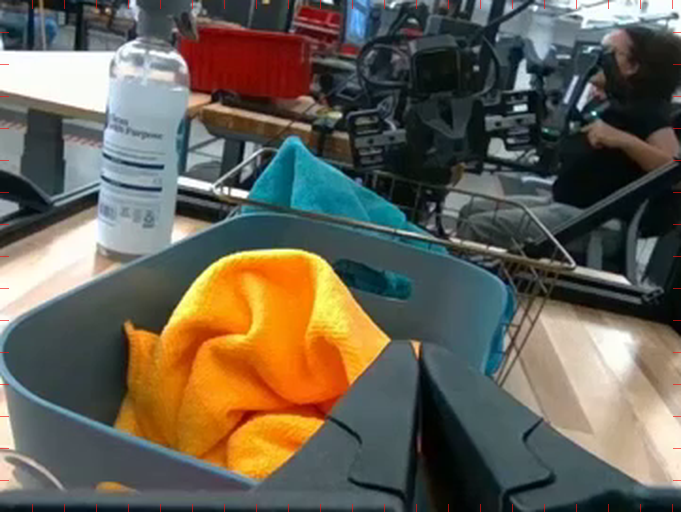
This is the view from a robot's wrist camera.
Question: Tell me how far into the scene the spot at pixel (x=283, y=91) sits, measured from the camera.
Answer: ~212.3 centimetres

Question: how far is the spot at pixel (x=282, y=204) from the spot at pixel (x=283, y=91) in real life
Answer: ~171.8 centimetres

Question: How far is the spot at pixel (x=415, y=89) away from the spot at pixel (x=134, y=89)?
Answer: ~25.4 centimetres

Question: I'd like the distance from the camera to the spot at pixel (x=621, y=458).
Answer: ~44.3 centimetres

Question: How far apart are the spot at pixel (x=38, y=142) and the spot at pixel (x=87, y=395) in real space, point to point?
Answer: ~162.6 centimetres

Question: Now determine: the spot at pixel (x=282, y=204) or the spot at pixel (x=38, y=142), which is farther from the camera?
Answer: the spot at pixel (x=38, y=142)

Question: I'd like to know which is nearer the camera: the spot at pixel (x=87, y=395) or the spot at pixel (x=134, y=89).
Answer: the spot at pixel (x=87, y=395)

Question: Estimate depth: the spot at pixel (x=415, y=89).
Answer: ~56.7 centimetres

